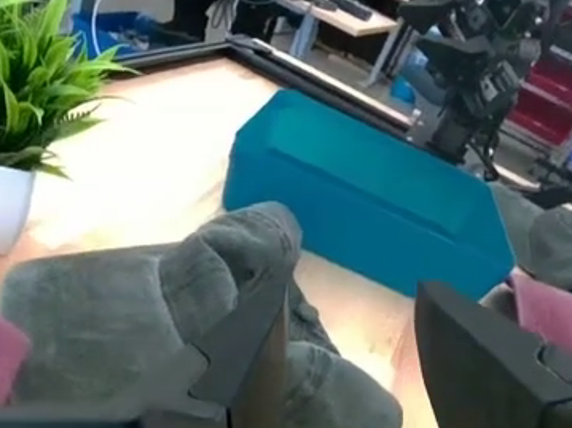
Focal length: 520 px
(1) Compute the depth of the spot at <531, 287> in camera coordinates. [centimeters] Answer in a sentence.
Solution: The depth is 46.0 centimeters.
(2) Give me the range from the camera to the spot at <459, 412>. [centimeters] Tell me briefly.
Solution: Roughly 8.1 centimeters.
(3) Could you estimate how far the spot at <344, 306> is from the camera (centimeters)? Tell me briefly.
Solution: Roughly 41.7 centimeters from the viewpoint.
